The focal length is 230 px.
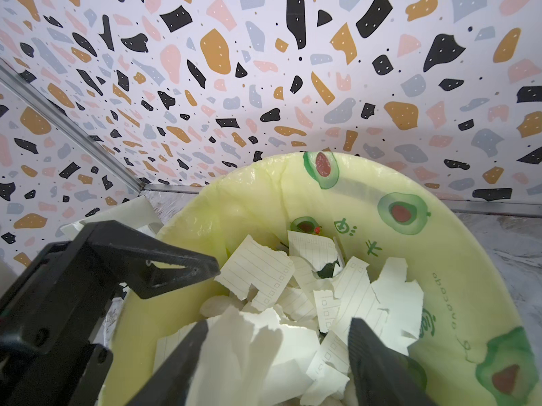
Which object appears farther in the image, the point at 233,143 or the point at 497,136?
the point at 233,143

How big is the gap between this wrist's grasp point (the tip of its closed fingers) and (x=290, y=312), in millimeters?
138

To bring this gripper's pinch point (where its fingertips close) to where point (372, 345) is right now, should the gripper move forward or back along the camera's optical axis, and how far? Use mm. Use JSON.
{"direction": "back", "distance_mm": 19}

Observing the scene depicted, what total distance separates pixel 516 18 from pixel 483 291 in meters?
0.295

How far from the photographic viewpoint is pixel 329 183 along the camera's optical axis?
0.715ft

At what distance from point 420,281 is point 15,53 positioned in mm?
867

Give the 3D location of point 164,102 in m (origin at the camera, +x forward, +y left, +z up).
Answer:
(0.515, 0.236, 0.208)

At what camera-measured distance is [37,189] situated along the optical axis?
656mm

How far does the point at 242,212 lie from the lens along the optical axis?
0.262 meters

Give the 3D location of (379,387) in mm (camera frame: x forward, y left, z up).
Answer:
(69, -34, -53)

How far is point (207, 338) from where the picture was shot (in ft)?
0.611

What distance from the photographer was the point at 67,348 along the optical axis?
4.76 inches

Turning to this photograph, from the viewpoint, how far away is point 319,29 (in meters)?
0.308

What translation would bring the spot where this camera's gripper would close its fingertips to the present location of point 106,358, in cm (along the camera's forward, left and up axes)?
(4.2, 10.0, -3.5)

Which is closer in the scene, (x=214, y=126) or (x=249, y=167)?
(x=249, y=167)

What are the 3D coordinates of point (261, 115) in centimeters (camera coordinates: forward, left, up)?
(45.9, 1.8, 16.4)

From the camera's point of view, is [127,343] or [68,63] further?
[68,63]

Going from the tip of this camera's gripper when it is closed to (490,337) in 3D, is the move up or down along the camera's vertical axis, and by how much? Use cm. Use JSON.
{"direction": "down", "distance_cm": 2.0}

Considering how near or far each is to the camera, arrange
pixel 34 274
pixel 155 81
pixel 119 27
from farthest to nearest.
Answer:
1. pixel 155 81
2. pixel 119 27
3. pixel 34 274

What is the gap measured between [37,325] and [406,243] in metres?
0.232

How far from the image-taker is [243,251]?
10.49 inches

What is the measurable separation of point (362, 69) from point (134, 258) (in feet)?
1.174

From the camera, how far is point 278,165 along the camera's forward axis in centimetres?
23.1

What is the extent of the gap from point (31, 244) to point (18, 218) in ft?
0.237

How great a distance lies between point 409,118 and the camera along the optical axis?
359 millimetres

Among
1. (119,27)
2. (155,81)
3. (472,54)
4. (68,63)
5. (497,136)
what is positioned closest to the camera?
(472,54)

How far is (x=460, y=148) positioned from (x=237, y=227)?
1.275 ft
